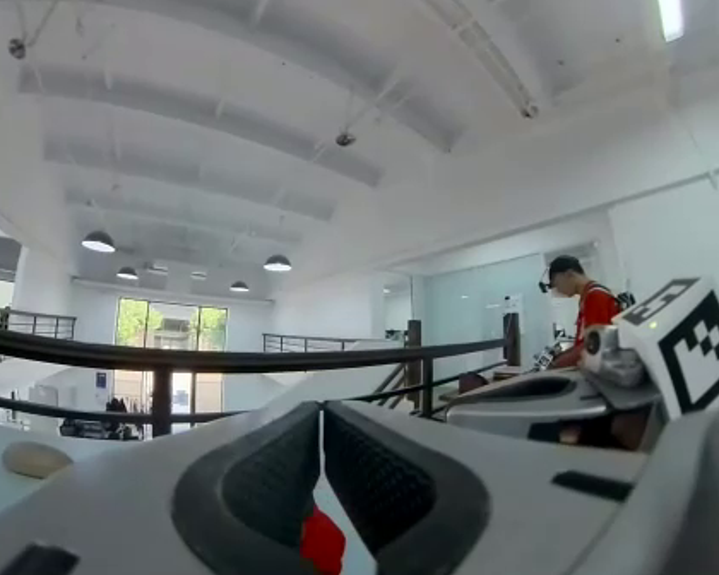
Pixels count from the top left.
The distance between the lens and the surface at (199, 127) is 107.2 inches.
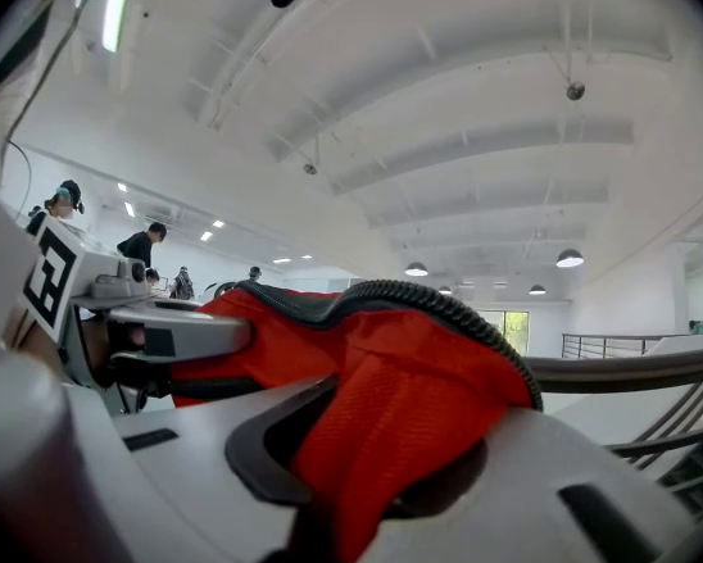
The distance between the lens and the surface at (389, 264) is 253.1 inches.
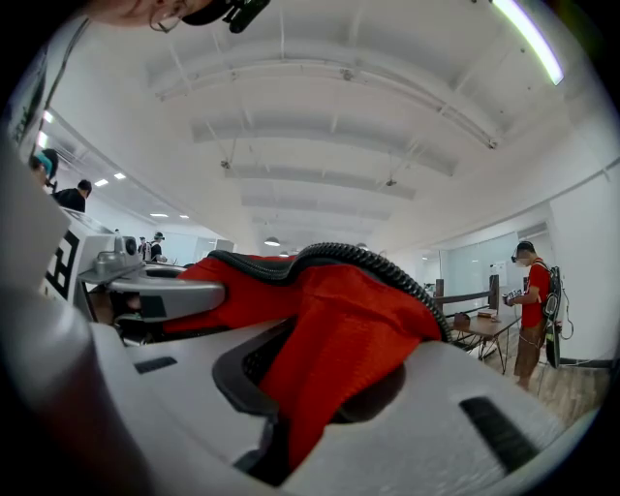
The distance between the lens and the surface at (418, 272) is 162.9 inches.
